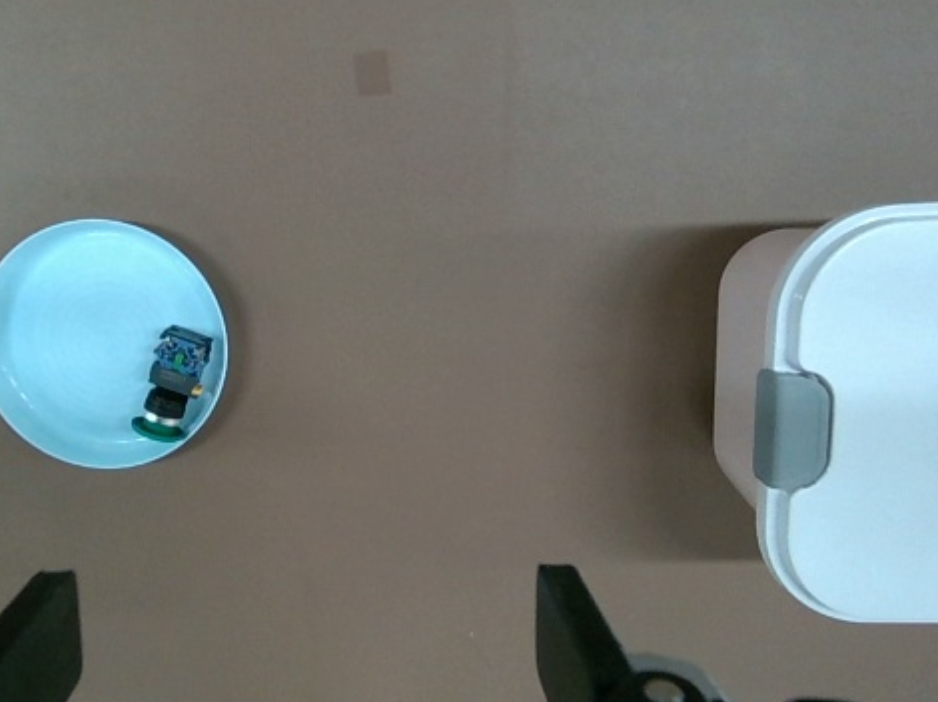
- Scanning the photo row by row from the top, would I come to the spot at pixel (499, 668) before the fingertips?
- No.
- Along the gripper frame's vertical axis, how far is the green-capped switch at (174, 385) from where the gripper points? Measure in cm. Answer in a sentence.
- The up/down move of the end effector in its own frame that lines it up with the green-capped switch at (174, 385) is 3.8 centimeters down.
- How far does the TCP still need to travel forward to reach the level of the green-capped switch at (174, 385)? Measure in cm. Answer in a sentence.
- The green-capped switch at (174, 385) lies ahead of the gripper tips, along the gripper axis, by 37.7 centimeters.
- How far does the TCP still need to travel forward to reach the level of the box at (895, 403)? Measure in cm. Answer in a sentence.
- The box at (895, 403) lies ahead of the gripper tips, along the gripper axis, by 24.5 centimeters.
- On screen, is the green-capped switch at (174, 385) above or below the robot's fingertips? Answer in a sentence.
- In the photo, the green-capped switch at (174, 385) is above the robot's fingertips.
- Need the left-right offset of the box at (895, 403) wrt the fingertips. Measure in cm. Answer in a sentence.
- The side-to-side move that centers the gripper on the box at (895, 403) is 29.5 centimeters to the right.
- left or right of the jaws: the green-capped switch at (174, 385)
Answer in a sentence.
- The lateral correction needed for the green-capped switch at (174, 385) is to the left.
